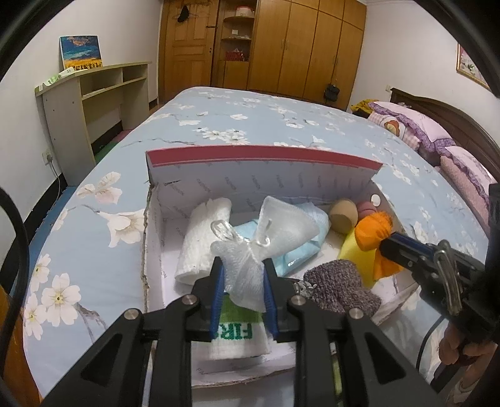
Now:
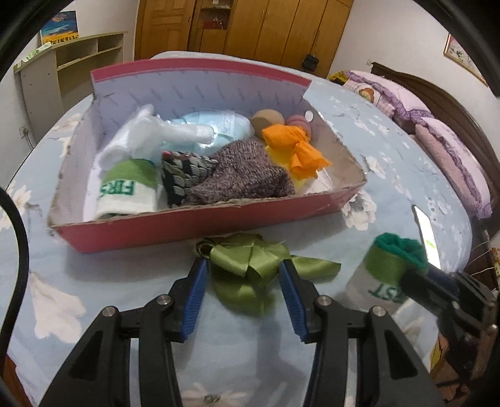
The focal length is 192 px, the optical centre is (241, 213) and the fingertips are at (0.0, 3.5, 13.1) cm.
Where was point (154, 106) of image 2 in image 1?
[231, 200]
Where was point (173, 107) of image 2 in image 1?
[248, 197]
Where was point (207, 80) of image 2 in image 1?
[290, 170]
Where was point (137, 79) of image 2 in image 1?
[210, 167]
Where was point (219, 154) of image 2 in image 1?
[316, 275]
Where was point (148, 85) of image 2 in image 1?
[222, 174]
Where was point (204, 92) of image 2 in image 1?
[284, 181]
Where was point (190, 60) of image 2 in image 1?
[273, 149]
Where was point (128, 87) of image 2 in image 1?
[197, 175]
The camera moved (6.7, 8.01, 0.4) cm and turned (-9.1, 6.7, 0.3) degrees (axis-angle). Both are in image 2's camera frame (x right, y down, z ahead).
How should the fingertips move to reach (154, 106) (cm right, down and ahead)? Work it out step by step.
Same point in image 1: (231, 200)
Lens distortion: too large to triangulate
Depth by eye ≈ 18.7 cm
Right of the camera ≈ -10.5 cm
Down from the camera ≈ -12.9 cm
From the fingertips = (right, down, depth) − fingertips = (-10.5, -12.9, 18.7) − (0.0, 3.5, 13.1) = (-10.5, -16.4, 5.6) cm
Would the fingertips close on that exact spot? no
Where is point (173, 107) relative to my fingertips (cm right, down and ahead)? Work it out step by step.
Same point in image 1: (248, 197)
Lens distortion: too large to triangulate
Depth by eye ≈ 19.9 cm
Right of the camera ≈ -8.4 cm
Down from the camera ≈ -13.0 cm
From the fingertips = (right, down, depth) − fingertips = (-8.4, -13.0, 19.9) − (0.0, 3.5, 13.1) = (-8.4, -16.5, 6.8) cm
Would the fingertips close on that exact spot? no
